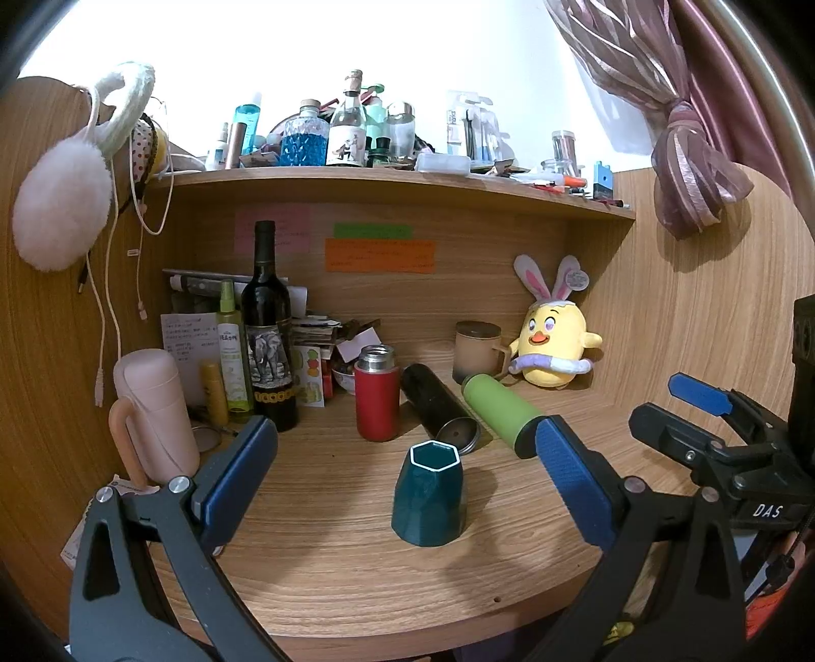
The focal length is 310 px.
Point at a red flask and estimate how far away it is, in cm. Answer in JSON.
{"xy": [375, 370], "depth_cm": 39.2}
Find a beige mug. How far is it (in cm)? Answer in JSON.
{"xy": [479, 346], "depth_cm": 56.8}
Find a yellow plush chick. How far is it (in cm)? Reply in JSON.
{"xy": [553, 338], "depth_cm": 55.0}
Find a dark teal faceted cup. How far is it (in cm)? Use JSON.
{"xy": [428, 516], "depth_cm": 23.5}
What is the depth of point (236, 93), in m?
0.435
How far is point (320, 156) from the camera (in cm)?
35.0
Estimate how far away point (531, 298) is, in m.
0.673
